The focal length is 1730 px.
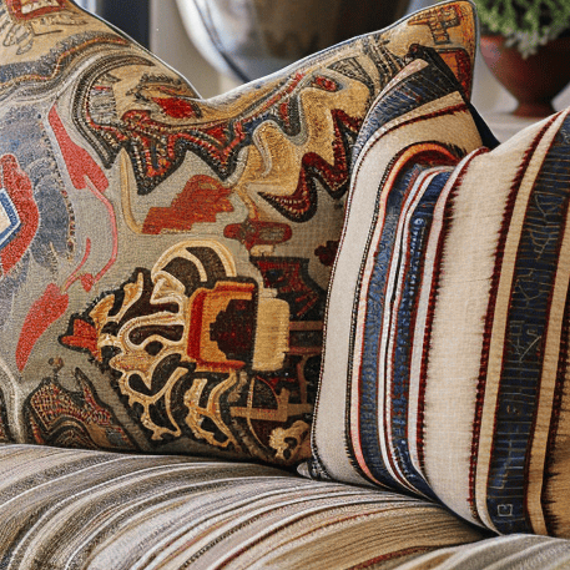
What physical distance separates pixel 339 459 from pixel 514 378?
22 centimetres

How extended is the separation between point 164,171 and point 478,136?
304 millimetres

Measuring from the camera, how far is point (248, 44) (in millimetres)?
3535

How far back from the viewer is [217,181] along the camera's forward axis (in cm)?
161

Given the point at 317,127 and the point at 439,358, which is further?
the point at 317,127

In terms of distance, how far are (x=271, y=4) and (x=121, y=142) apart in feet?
6.12

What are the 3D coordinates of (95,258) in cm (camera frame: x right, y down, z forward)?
(-18, -2, 162)

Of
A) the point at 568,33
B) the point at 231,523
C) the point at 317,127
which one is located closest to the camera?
the point at 231,523

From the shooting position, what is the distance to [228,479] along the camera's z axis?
1504mm

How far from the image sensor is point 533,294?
134cm

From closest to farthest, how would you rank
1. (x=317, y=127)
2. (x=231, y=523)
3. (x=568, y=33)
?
(x=231, y=523) → (x=317, y=127) → (x=568, y=33)

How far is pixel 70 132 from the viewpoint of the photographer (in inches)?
65.9

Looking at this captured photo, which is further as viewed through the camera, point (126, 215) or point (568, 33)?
point (568, 33)

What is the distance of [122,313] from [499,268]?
0.40 meters

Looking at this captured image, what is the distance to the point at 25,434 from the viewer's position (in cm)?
164

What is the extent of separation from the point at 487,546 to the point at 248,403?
0.33 metres

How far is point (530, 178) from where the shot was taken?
4.49ft

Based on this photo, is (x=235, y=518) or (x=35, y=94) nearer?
(x=235, y=518)

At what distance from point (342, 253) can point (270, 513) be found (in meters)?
0.25

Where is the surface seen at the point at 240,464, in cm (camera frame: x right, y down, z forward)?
(-4, 16, 158)

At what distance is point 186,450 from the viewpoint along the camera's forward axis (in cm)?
160

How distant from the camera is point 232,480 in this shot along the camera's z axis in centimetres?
150

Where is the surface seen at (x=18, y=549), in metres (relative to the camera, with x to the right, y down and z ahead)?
(-0.21, 0.21, 1.36)
